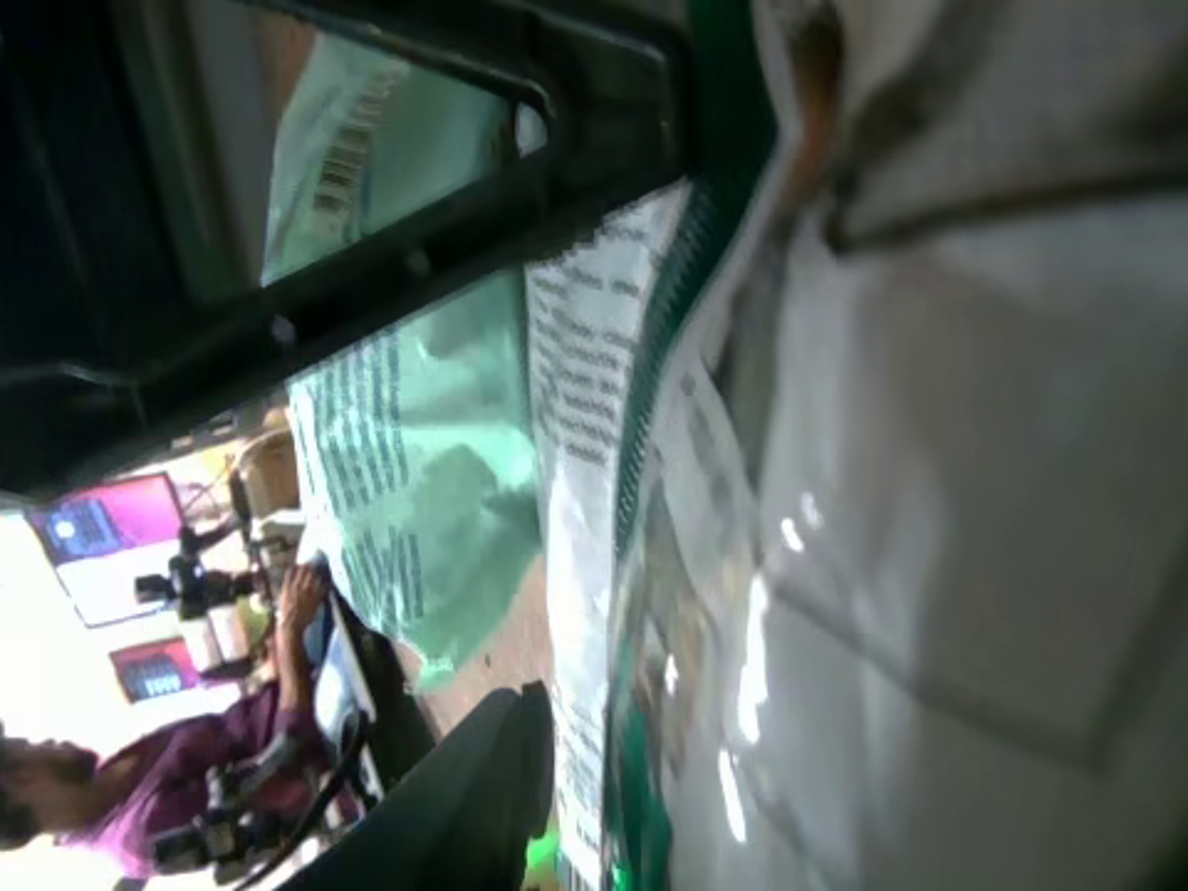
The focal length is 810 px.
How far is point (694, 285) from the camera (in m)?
0.093
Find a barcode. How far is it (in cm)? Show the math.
Position in the image: (345, 162)
Edge pixels: (322, 234), (380, 73)
Apparent span = √((380 - 322)² + (234 - 73)²) = 171 px
Physical span ≈ 2.5 cm
Distance from the camera = focal length · physical span / apparent span = 810 · 2.5 / 171 = 11.8 cm
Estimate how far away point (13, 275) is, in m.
0.072
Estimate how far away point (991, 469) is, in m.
0.067
